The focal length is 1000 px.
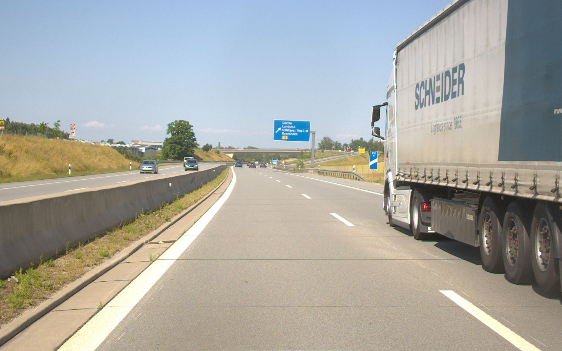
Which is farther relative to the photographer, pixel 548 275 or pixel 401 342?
pixel 548 275

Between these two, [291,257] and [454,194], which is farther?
[454,194]

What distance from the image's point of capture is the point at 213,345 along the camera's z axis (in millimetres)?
8342

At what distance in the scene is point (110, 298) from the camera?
1129 centimetres

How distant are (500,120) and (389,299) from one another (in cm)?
332

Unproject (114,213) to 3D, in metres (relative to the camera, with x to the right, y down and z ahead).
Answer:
(-3.38, 0.84, 20.57)

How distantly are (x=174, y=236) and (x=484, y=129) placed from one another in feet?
26.8

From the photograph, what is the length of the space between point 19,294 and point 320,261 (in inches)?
215

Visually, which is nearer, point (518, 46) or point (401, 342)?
point (401, 342)

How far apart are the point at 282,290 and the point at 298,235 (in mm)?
8683

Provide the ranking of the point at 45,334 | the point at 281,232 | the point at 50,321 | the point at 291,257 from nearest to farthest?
the point at 45,334 → the point at 50,321 → the point at 291,257 → the point at 281,232

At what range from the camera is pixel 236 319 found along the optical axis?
9.66m

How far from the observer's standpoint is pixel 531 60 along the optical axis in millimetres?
11693

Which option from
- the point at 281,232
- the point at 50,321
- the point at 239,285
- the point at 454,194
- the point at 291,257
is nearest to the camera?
the point at 50,321

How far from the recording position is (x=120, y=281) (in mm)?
12838

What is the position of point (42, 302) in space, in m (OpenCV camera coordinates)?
(-2.48, 1.36, 10.50)

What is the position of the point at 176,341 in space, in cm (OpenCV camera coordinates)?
(-85, 140, 836)

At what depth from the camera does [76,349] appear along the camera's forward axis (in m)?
8.16

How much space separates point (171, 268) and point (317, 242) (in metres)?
5.14

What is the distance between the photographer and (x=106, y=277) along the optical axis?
1355cm

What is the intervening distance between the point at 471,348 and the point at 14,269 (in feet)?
19.9

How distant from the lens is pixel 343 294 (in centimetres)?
1154

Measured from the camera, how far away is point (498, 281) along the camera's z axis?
42.1ft
